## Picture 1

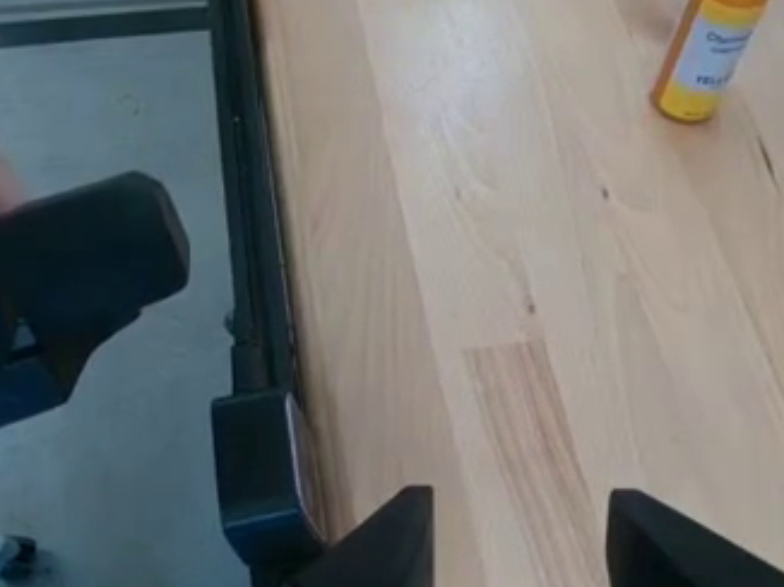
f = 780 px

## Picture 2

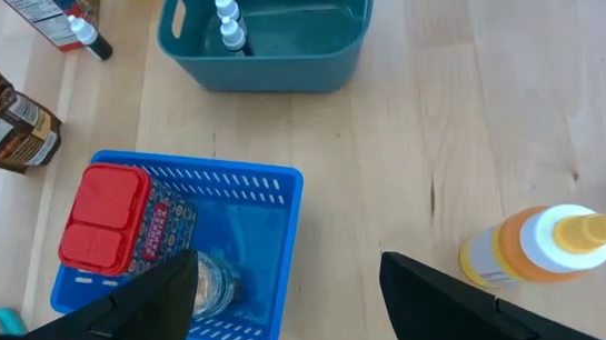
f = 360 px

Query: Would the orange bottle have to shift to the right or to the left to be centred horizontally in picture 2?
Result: left
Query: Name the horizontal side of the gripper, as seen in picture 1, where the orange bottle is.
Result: right
